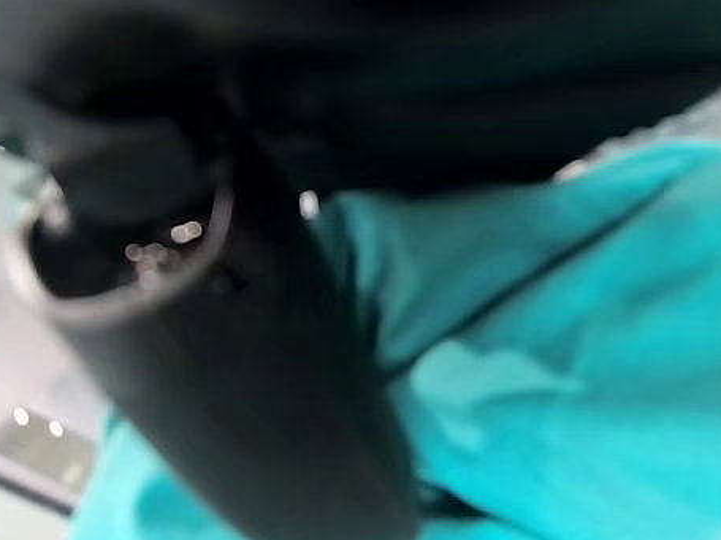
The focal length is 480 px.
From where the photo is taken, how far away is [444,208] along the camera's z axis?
8.1cm

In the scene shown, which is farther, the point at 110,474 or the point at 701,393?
the point at 110,474

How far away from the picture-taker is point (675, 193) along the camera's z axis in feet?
0.25

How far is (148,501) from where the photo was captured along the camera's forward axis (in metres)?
0.10

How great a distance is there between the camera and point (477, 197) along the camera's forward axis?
0.08 meters

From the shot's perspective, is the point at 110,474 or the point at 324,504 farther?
the point at 110,474

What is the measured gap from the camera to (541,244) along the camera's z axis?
7.8 cm

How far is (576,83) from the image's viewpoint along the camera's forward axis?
6.0 cm

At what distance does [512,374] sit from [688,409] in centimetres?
2.9

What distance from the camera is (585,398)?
0.07m

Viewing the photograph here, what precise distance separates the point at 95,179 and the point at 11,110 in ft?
0.03

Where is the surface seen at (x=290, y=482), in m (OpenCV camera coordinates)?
(-0.010, 0.031, 0.069)

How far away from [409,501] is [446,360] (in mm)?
26

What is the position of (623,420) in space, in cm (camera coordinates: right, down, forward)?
(4.3, 2.5, 7.3)

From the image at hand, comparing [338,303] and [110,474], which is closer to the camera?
[338,303]

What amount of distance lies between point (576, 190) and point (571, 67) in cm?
2.7

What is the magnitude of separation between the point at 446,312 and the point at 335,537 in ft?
0.14

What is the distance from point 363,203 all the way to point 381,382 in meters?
0.03

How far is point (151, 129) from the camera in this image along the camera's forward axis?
2.15 inches

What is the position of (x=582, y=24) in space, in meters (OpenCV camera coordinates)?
(0.023, -0.026, 0.050)

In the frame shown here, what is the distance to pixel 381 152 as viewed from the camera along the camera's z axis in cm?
6.9
